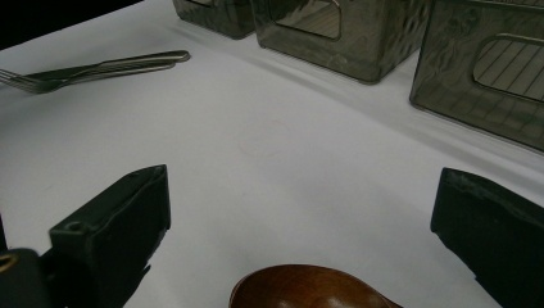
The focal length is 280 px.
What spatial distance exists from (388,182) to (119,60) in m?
0.321

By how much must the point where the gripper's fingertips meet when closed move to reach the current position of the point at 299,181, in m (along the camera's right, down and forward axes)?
(0.009, 0.011, 0.062)

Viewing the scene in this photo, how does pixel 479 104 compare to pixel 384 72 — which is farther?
pixel 384 72

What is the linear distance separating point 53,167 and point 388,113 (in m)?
0.265

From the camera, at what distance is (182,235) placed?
0.161 m

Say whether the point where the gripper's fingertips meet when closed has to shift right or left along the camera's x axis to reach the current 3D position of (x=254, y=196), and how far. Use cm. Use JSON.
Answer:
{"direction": "left", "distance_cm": 1.9}

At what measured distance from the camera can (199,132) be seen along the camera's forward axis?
0.223 meters

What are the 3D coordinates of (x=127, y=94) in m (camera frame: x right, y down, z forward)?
(-0.148, -0.061, 0.285)

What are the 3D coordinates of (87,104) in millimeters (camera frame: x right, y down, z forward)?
(-188, -50, 283)

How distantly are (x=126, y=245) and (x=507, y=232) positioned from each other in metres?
0.087

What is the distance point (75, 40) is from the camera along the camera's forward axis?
0.423m

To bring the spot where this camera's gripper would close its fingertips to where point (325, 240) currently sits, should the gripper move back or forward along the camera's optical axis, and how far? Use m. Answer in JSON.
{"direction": "forward", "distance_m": 0.033}

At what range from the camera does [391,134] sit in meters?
0.190

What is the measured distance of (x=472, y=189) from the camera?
6.8 centimetres

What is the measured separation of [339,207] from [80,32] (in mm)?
504

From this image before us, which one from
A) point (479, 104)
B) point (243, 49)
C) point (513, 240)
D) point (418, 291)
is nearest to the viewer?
point (513, 240)

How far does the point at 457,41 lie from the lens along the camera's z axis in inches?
6.40

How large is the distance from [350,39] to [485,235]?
190 mm

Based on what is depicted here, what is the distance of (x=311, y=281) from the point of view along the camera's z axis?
4.76 inches

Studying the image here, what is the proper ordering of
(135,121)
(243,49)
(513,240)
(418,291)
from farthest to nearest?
(243,49)
(135,121)
(418,291)
(513,240)

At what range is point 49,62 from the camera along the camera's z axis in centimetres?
37.6

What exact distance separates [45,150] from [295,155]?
0.719ft

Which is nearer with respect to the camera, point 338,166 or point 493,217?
point 493,217

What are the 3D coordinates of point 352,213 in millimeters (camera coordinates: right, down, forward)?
(44, 33, 153)

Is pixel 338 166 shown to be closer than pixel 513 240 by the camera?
No

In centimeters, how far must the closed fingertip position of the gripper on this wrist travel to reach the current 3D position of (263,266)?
6.0

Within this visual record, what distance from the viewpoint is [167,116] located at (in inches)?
9.70
